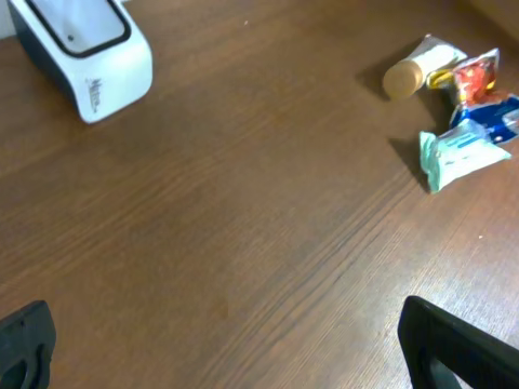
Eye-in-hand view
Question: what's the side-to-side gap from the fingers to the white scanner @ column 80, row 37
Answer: left by 0.131 meters

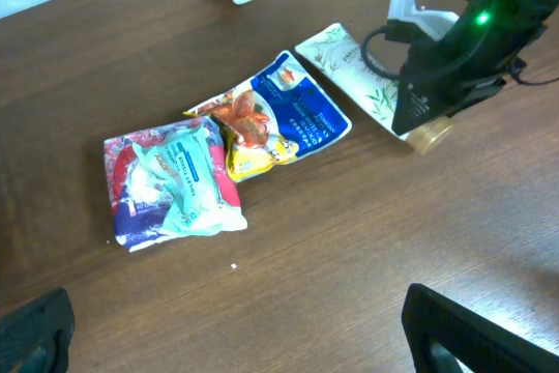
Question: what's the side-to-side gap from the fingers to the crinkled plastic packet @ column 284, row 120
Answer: right by 0.052 meters

